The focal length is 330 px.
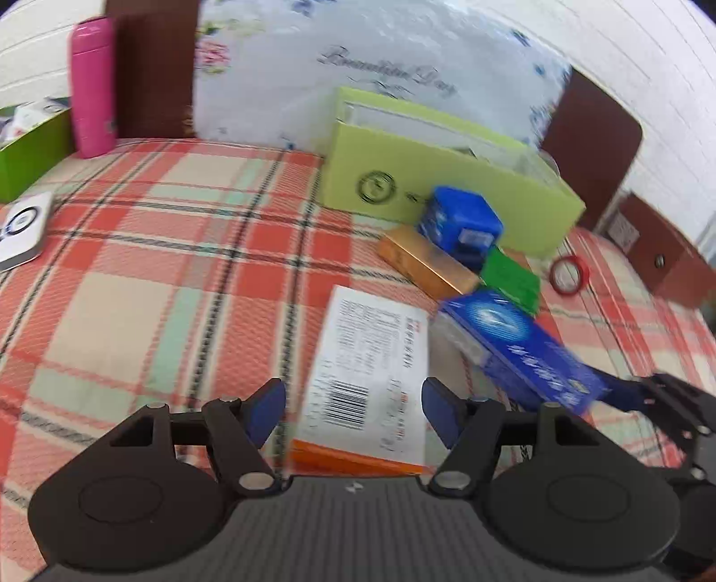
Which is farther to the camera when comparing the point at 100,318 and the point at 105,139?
the point at 105,139

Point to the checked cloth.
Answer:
(156, 278)

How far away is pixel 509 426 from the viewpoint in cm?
8.6

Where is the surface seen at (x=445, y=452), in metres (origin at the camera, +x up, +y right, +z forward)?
(-0.087, 0.054, 0.175)

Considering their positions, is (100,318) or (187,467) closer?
(187,467)

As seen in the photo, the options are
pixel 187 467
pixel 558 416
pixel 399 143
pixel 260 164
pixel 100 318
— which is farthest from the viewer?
pixel 260 164

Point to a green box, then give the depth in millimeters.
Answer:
[512,278], 278 millimeters

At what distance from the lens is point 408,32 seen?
0.970 ft

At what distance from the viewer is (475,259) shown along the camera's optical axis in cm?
28.3

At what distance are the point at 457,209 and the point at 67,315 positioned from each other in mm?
307

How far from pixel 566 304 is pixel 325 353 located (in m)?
0.28

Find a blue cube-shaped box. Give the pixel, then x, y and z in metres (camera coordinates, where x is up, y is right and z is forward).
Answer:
(461, 224), at (0.064, 0.087, 0.253)

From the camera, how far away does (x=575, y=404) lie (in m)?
0.14

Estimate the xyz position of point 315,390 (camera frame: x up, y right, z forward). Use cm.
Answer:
(-4.6, -2.0, 17.2)

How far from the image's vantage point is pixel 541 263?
35.2 cm

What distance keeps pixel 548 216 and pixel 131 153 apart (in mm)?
501

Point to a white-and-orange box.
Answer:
[371,376]

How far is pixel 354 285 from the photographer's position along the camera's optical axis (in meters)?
0.25

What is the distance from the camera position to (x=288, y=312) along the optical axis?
0.22 m

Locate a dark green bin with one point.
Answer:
[31, 148]

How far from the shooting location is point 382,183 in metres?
0.29

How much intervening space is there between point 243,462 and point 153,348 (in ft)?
0.48

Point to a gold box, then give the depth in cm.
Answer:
[425,261], 25.3 cm
